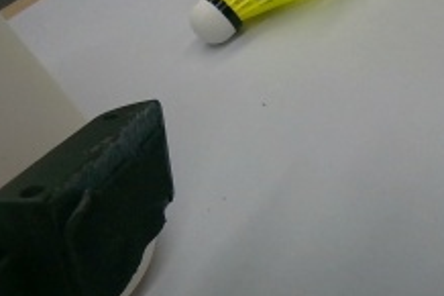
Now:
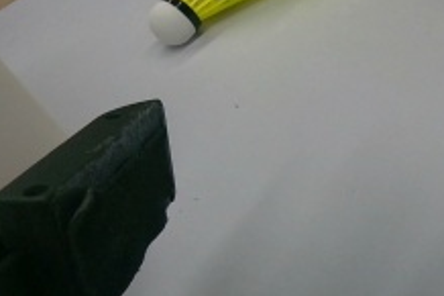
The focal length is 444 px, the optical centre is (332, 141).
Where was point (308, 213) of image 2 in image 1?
[337, 215]
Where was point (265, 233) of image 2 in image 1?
[293, 235]
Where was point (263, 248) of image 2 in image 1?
[291, 250]
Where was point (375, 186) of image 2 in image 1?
[406, 190]
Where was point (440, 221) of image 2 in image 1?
out of view
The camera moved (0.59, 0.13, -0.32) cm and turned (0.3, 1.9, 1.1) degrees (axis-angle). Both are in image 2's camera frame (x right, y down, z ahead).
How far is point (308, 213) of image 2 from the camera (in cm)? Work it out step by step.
In image 1: (337, 215)
Lens distortion: small
Corrected for the turn = (337, 215) rotated by (-0.3, -1.9, -1.1) degrees = (324, 217)
Shift in x = 324 − 308 = 16 px
Pixels from centre = 324 − 332 = -8 px
Depth = (focal length × move right − pixels from centre × move ahead) ÷ shift = (444 × 0.59 − (-8) × (-0.32)) ÷ 16 = (261.96 − 2.56) ÷ 16 = 259.4 ÷ 16 = 16.2 cm
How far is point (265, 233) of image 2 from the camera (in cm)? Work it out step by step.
In image 1: (293, 235)
Lens distortion: small
Corrected for the turn = (293, 235) rotated by (-0.3, -1.9, -1.1) degrees = (280, 239)
Shift in x = 280 − 265 = 15 px
Pixels from centre = 280 − 332 = -52 px
Depth = (focal length × move right − pixels from centre × move ahead) ÷ shift = (444 × 0.59 − (-52) × (-0.32)) ÷ 15 = (261.96 − 16.64) ÷ 15 = 245.32 ÷ 15 = 16.4 cm
